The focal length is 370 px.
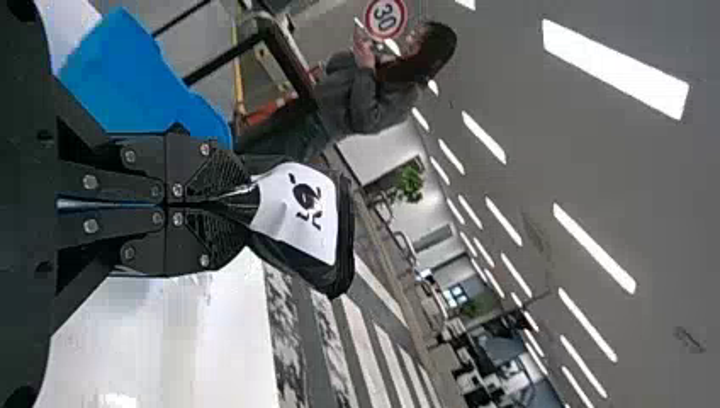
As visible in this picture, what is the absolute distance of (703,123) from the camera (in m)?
2.114

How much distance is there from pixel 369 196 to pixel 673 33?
6464mm

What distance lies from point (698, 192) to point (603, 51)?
1113 millimetres

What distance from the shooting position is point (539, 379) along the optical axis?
775.6cm

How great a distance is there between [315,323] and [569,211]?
10.294 feet

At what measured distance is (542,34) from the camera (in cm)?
307.1

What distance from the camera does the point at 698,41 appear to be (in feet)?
6.232

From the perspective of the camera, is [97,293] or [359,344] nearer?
[97,293]

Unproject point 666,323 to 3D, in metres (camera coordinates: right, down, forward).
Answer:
(2.847, 1.147, 3.451)

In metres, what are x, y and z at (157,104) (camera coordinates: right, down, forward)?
(-0.330, -0.156, 0.582)

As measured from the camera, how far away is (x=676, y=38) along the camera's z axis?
2.002m

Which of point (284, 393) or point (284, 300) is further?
point (284, 300)

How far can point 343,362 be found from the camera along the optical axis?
294.9cm

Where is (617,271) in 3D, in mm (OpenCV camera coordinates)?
(2595, 707, 3760)

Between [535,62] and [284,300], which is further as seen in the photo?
[535,62]

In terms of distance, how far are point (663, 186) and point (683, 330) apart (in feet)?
5.129

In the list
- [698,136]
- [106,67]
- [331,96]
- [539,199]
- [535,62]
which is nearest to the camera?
[106,67]

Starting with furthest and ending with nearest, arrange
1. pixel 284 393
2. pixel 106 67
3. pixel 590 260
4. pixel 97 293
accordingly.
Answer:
pixel 590 260
pixel 284 393
pixel 106 67
pixel 97 293

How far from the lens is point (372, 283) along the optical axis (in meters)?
5.658

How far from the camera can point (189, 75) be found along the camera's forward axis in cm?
122.2

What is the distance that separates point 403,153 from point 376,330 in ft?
14.894

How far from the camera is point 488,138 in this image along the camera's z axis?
205.41 inches

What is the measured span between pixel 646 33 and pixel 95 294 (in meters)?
2.855
